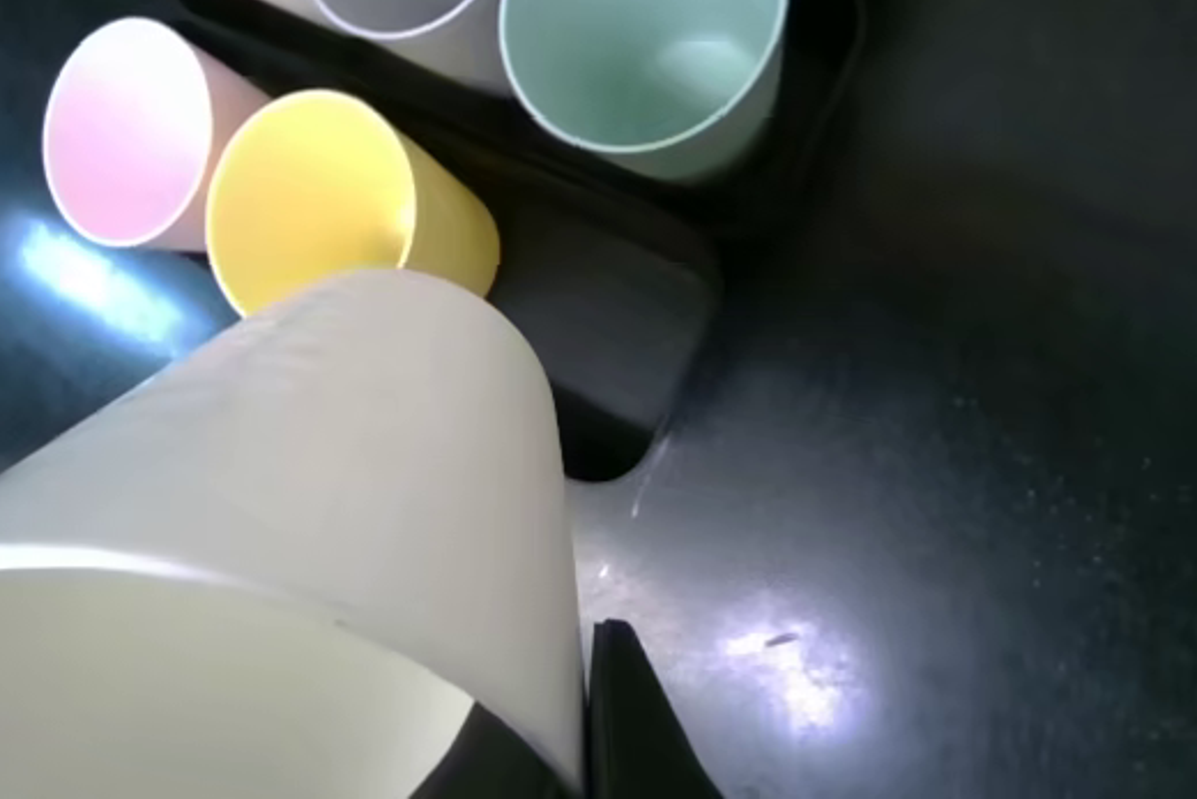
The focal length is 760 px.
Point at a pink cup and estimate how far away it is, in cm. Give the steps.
Pixel: (153, 104)
Edge pixels: (97, 240), (184, 39)
Size in the image = √((184 − 97)² + (240 − 39)²) = 219 px
Actual size ≈ 7.0 cm
Depth = focal length × actual size ÷ size in the image = 760 × 7.0 ÷ 219 = 24.3 cm
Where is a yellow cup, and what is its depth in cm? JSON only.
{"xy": [332, 199], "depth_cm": 24.9}
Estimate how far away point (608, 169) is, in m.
0.255
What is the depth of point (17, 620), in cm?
8.7
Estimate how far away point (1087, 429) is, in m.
0.226
